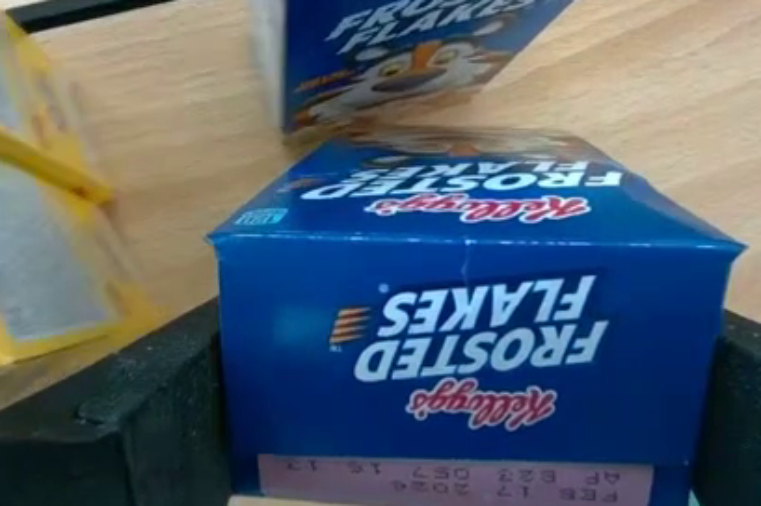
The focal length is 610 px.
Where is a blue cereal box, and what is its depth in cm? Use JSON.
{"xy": [473, 285], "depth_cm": 7.5}
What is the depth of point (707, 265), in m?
0.075
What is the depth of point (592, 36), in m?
0.242
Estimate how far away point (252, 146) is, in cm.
20.5
